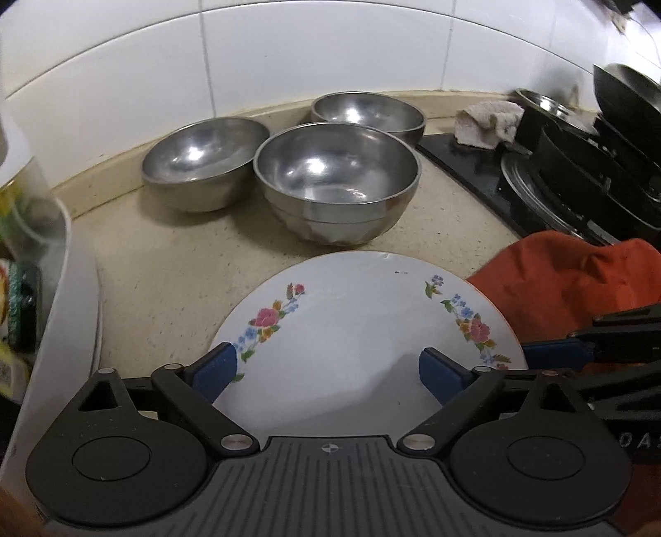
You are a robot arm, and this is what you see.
hey which is further back, the spot at pixel (511, 478) or the floral plate @ (356, 330)
1. the floral plate @ (356, 330)
2. the spot at pixel (511, 478)
1.
Roughly how far is the speckled counter @ (174, 272) from the floral plate @ (356, 330) in the actual scene?
1. 5.6 inches
2. 8.8 inches
1.
Which one's nearer, the spot at pixel (293, 331) or the speckled counter @ (174, 272)?
1. the speckled counter @ (174, 272)
2. the spot at pixel (293, 331)
2.
For this image, determine the depth of the spot at pixel (275, 174).
1. 2.1 inches
2. 8.4 inches
3. 4.2 inches
2.
Camera-to-spot at pixel (296, 36) range?
1. 5.6 inches
2. 10.0 inches
3. 3.1 inches
2.
how far away is the spot at pixel (135, 206) from the camera in this shot
1. 6.5 inches
2. 17.1 inches
3. 10.6 inches
3.
Camera-to-spot at pixel (241, 437) range?
1. 2.4 inches
2. 5.0 inches
3. 1.2 inches
1.
What's the z-distance of the spot at pixel (134, 199) from the camera?
1. 21.8 inches
2. 10.8 inches
2.
